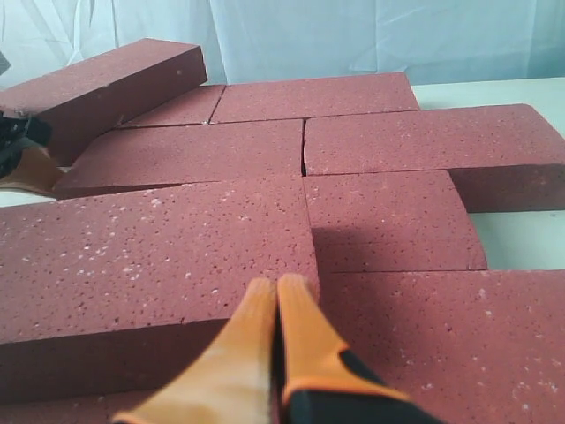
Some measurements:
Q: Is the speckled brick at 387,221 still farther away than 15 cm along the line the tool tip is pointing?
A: Yes.
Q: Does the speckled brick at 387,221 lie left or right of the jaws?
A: Right.
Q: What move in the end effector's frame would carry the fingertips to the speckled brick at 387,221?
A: Right 8.3 cm; down 6.3 cm; forward 20.0 cm.
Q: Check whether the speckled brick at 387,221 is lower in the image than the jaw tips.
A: No.
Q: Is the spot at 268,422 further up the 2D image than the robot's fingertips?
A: No.
